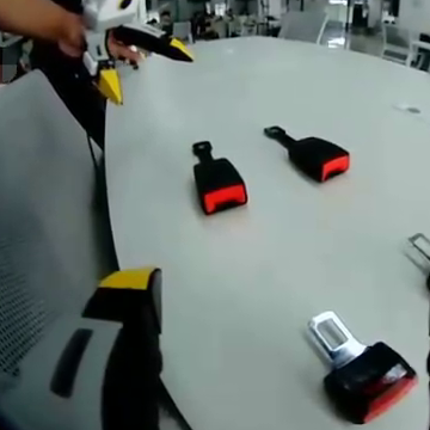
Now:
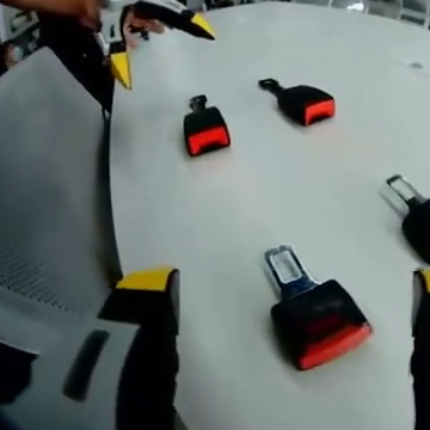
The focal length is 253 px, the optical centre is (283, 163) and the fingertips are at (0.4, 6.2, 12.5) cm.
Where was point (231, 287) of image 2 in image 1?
[275, 360]
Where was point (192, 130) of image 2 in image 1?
[207, 186]
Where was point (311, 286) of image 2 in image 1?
[359, 350]
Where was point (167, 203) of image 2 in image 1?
[187, 268]
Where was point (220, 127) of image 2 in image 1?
[238, 184]
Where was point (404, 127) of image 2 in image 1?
[413, 179]
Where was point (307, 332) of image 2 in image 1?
[365, 393]
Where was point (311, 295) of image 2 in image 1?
[362, 360]
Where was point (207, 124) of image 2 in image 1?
[222, 180]
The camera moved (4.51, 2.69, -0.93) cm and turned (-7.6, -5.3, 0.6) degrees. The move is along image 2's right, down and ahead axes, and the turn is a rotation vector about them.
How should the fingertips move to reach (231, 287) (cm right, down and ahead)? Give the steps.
Match in image 1: (275, 360)
Lens distortion: significant, but it mostly cancels in the depth
With the camera's turn undone = (275, 360) rotated by (7.6, 5.3, -0.6) degrees = (300, 311)
Disparity in x = 300 - 231 = 69 px
Pixels from centre = 300 - 283 = 17 px
Depth = (focal length × move right - pixels from centre × move ahead) / disparity = (253 × 4.51 - 17 × (-0.93)) / 69 = (1141.03 - (-15.81)) / 69 = 1156.84 / 69 = 16.8 cm
Right of the camera ≈ -3.9 cm
Down from the camera ≈ 9.1 cm
Offset = (right, down, depth) - fingertips = (-3.9, 9.1, 16.8) - (0.4, 6.2, 12.5) = (-4.3, 2.9, 4.3) cm
If I closed now, would that point be between the fingertips? no
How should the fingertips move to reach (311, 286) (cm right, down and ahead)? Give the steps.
Match in image 1: (359, 350)
Lens distortion: too large to triangulate
Depth ≈ 15.0 cm
Right of the camera ≈ 1.8 cm
Down from the camera ≈ 7.9 cm
Offset = (right, down, depth) - fingertips = (1.8, 7.9, 15.0) - (0.4, 6.2, 12.5) = (1.4, 1.7, 2.5) cm
If I closed now, would that point be between the fingertips? no
